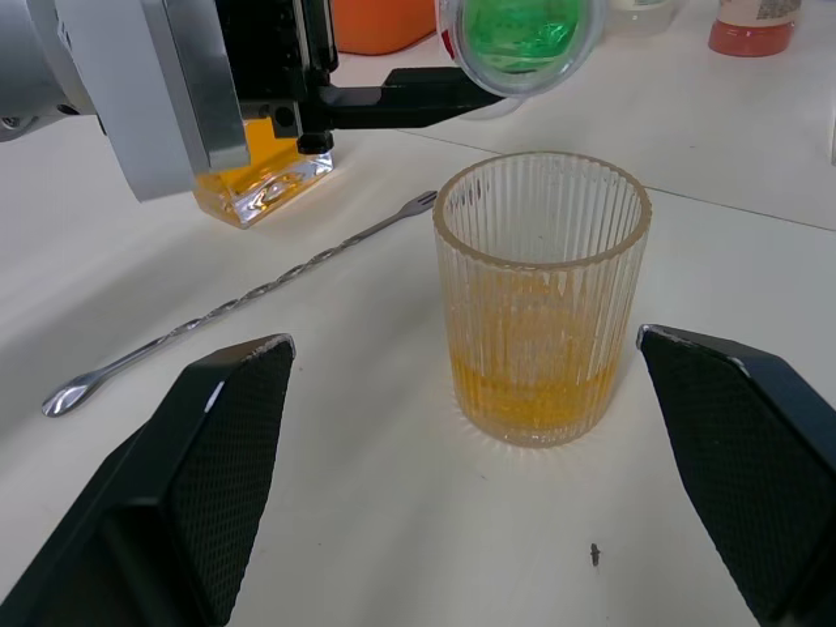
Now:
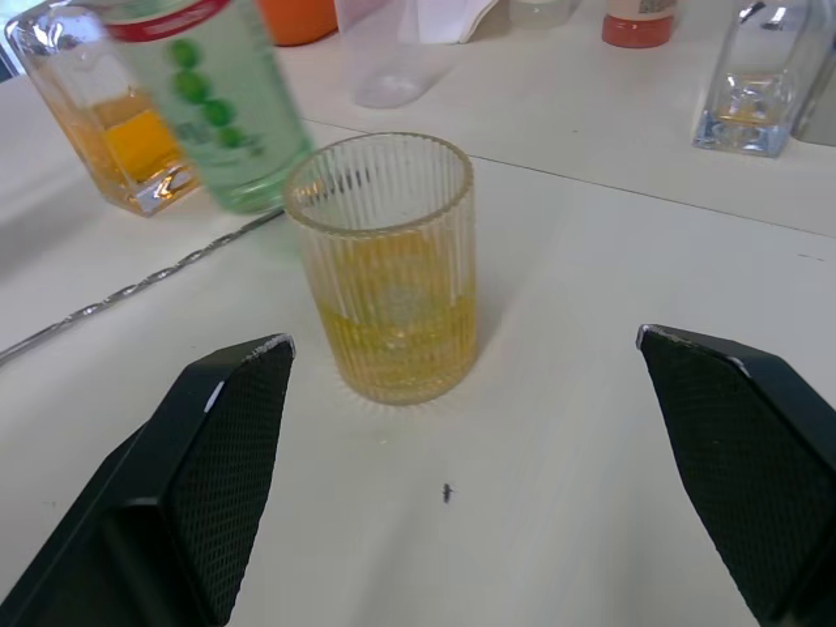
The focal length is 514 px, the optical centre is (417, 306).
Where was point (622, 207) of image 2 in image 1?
[756, 233]
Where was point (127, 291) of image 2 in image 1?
[228, 307]
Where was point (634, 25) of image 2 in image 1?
[747, 32]
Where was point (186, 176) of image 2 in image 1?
[280, 188]
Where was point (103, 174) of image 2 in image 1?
[203, 184]
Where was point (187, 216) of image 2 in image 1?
[284, 228]
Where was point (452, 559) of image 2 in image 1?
out of view
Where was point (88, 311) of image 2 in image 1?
[191, 326]
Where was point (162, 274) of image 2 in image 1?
[262, 291]
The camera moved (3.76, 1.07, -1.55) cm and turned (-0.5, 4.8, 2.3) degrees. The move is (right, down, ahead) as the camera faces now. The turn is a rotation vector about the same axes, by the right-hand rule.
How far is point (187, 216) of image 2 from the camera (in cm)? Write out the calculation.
In image 1: (284, 228)
Lens distortion: small
Corrected for the turn = (284, 228) rotated by (0.5, -4.8, -2.3) degrees = (233, 228)
Shift in x = 233 - 187 = 46 px
Pixels from centre = 233 - 417 = -184 px
Depth = (focal length * move right - pixels from centre * move ahead) / shift = (514 * 3.76 - (-184) * (-1.55)) / 46 = (1932.64 - 285.2) / 46 = 1647.44 / 46 = 35.8 cm
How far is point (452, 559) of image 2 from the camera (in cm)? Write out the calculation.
In image 1: out of view, so can't triangulate
Depth by eye: about 17.6 cm
